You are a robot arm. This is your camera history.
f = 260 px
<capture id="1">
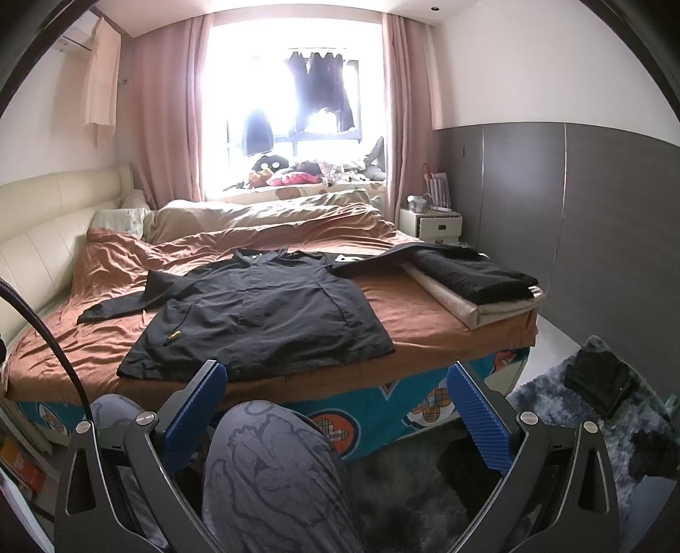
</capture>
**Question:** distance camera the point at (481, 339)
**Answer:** 52.6 cm.

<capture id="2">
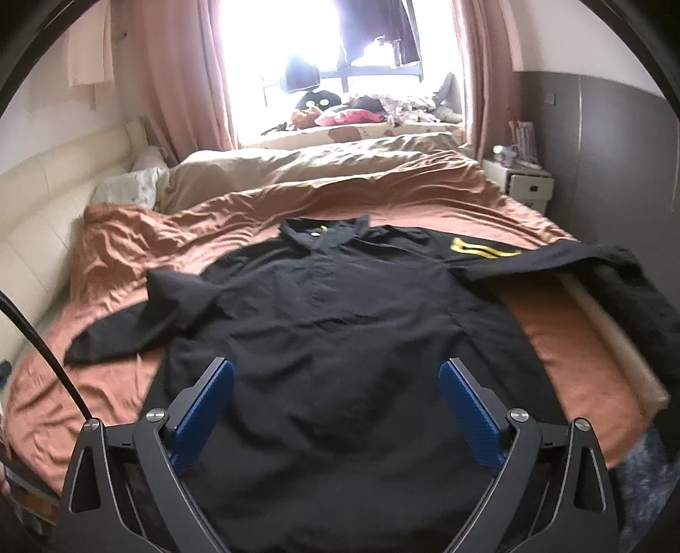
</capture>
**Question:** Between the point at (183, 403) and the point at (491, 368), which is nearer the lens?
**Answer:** The point at (183, 403).

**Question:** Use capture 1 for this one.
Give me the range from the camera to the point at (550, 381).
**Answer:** 75.5 cm.

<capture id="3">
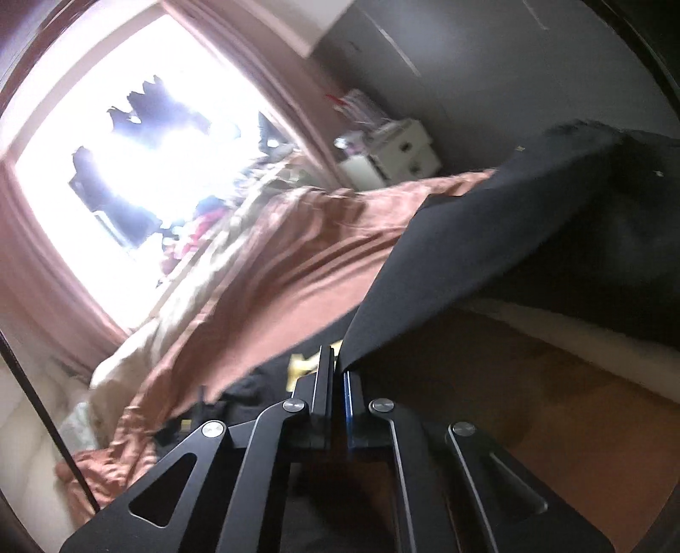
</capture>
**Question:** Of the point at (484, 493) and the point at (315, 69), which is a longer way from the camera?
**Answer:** The point at (315, 69).

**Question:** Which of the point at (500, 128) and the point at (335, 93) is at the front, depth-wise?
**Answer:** The point at (500, 128).

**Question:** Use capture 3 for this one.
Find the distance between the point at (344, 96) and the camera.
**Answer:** 123.9 cm.

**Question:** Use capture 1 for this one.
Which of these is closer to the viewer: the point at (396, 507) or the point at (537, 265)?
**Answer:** The point at (396, 507).

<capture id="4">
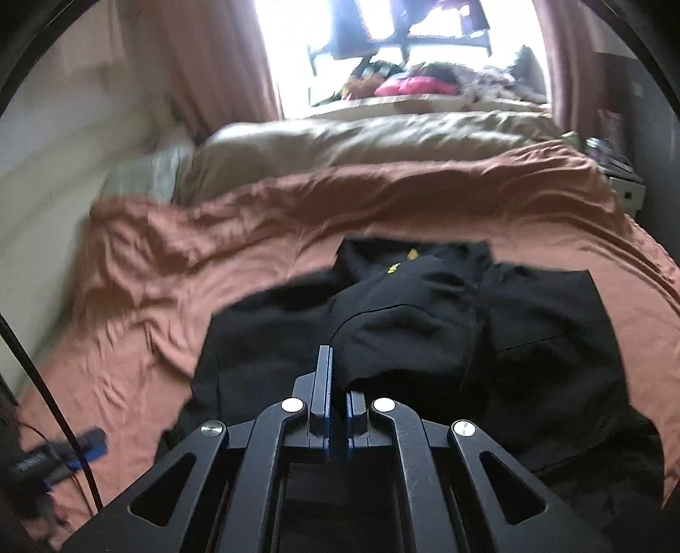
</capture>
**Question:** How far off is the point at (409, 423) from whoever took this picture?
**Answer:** 6.7 cm.

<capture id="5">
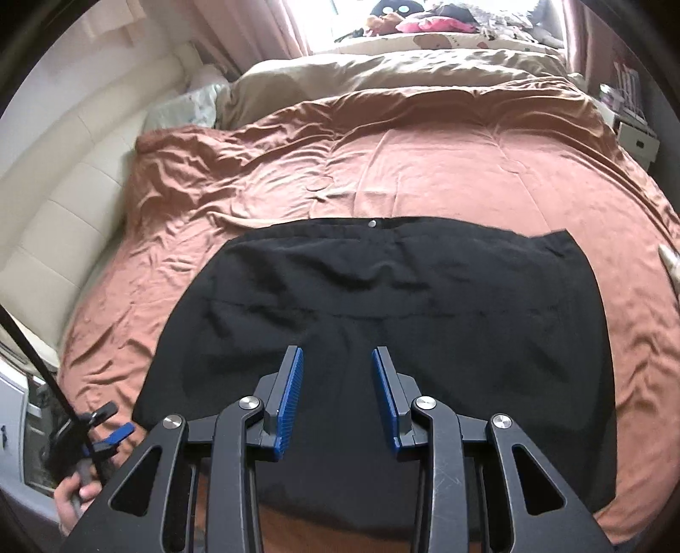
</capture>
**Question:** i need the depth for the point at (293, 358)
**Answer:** 10.2 cm.

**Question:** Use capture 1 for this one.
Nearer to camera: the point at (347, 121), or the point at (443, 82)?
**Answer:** The point at (443, 82).

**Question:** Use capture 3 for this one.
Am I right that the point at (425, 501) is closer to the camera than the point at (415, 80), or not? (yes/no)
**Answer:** Yes.

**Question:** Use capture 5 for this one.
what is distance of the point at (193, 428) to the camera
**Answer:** 6.5 cm.

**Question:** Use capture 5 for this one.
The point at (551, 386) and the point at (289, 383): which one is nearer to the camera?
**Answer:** The point at (289, 383).

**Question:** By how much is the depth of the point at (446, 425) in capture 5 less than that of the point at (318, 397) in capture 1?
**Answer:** 40.8 cm.

